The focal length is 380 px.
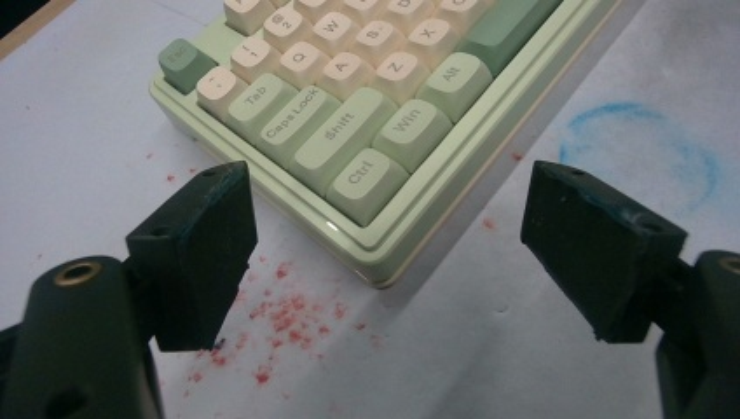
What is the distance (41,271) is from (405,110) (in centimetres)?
18.1

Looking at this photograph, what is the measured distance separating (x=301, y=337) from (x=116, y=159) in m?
0.147

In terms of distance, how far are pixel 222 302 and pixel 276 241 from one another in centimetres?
6.5

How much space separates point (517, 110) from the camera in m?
0.132

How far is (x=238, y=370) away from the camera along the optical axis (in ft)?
0.419

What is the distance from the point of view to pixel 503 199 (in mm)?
132

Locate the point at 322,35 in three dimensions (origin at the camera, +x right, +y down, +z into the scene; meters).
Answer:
(-0.020, -0.070, 0.149)

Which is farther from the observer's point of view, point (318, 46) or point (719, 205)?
point (318, 46)

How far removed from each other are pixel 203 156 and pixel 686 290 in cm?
18.2

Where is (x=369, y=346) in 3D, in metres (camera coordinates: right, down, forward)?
(-0.001, 0.043, 0.121)

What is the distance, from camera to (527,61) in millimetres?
130

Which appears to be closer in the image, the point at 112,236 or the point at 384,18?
the point at 384,18

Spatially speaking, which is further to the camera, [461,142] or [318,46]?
[318,46]

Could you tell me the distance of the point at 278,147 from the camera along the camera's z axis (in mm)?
130

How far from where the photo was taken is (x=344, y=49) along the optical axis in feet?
0.492

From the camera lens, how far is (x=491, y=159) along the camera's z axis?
13.5 centimetres

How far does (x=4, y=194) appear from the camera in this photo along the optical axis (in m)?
0.205

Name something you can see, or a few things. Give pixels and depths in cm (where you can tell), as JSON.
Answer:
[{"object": "Ctrl key", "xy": [365, 175], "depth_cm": 11.7}, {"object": "faint blue ring", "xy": [641, 152]}]
